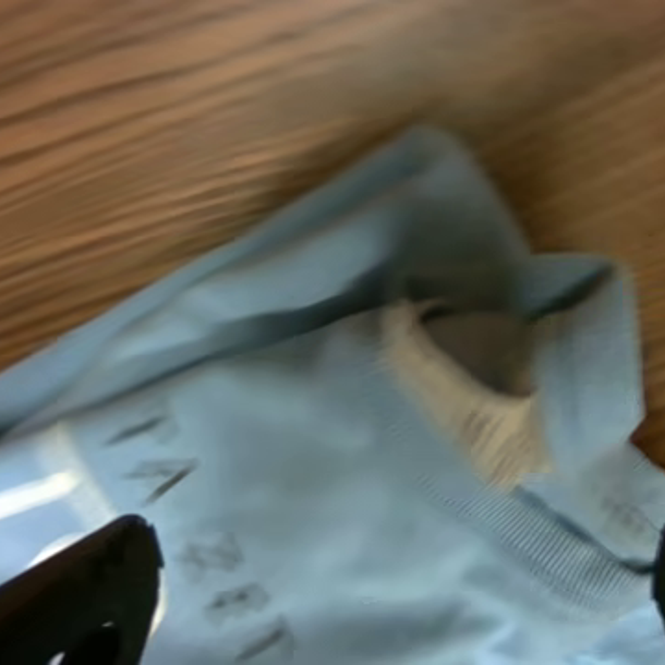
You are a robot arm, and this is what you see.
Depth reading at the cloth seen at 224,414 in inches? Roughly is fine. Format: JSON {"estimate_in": 7}
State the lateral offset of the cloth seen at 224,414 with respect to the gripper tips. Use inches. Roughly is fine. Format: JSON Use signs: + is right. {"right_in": -2}
